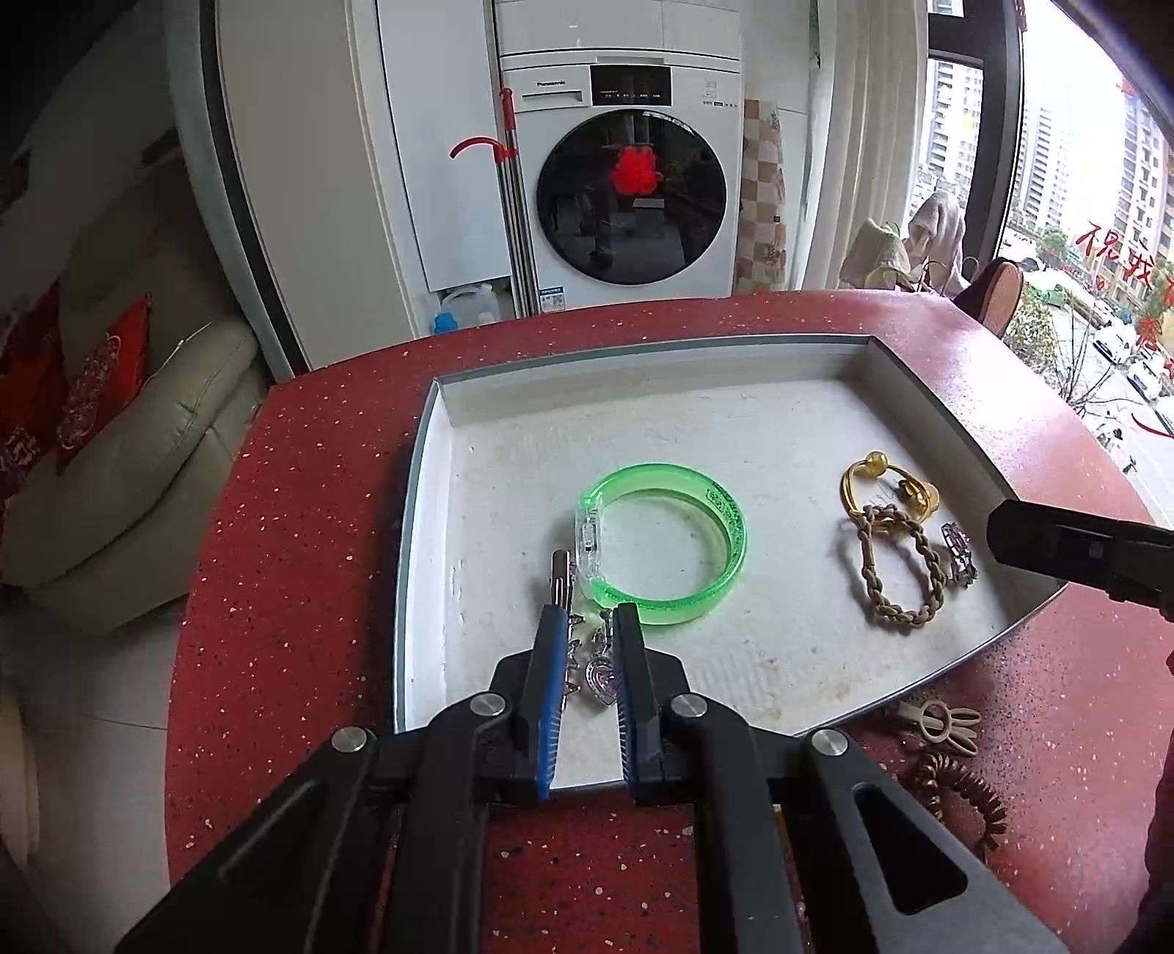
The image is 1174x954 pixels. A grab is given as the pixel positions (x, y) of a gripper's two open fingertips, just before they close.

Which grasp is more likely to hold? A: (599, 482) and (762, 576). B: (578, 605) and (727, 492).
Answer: A

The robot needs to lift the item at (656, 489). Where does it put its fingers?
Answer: [[558, 536], [762, 551]]

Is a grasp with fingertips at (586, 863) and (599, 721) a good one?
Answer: Yes

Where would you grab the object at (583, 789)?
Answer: [[586, 758], [597, 826]]

